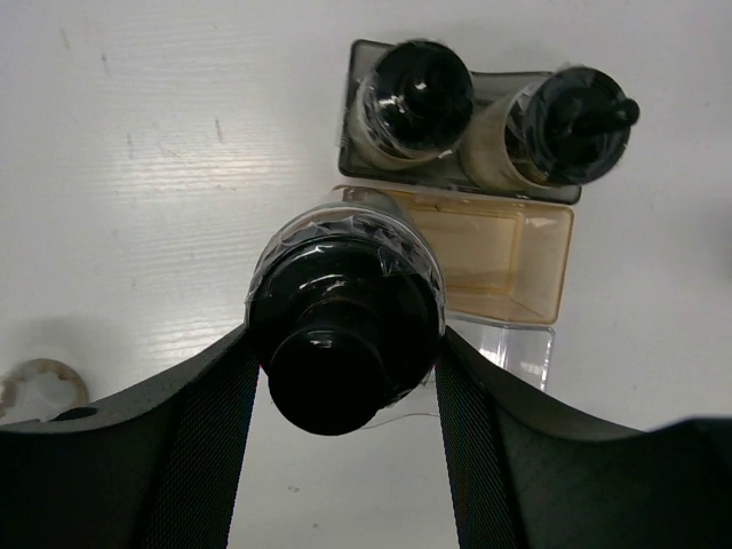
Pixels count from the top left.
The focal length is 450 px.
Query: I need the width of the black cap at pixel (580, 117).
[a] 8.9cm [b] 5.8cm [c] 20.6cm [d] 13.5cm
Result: b
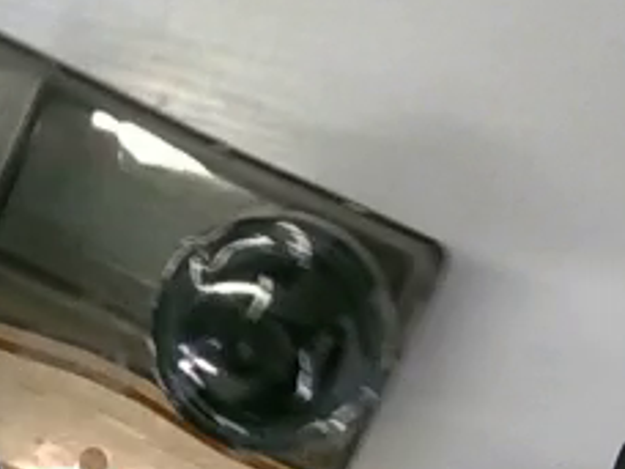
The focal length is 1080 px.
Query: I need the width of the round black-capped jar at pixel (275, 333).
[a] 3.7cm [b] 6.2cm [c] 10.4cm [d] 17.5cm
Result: b
